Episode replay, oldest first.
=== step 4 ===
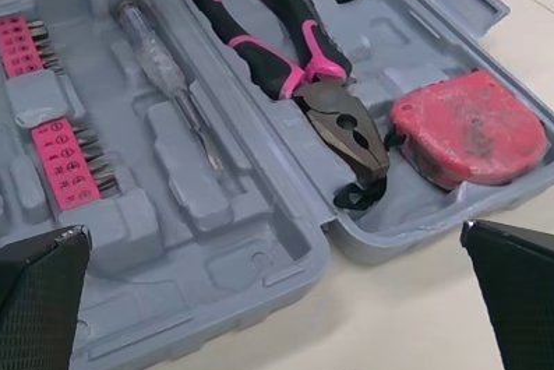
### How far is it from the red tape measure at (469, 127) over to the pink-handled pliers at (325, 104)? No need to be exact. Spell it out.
Sixty-one millimetres

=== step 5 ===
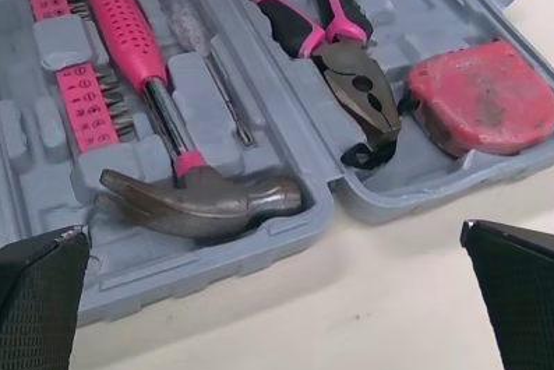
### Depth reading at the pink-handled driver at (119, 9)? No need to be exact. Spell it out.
Two hundred fifty millimetres

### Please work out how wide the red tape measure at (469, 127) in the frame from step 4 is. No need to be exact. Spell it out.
Sixty-three millimetres

